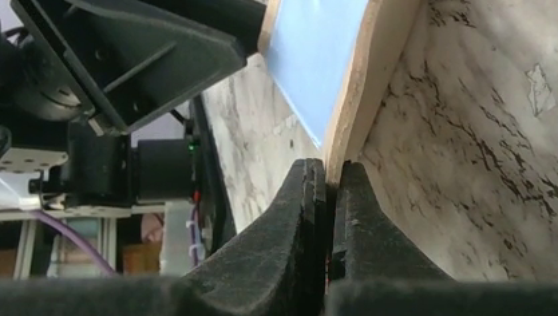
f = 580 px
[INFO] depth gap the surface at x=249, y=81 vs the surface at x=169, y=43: 14.9 cm
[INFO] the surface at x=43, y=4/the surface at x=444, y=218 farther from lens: the surface at x=43, y=4
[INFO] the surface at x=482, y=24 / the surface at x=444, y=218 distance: 5.8 cm
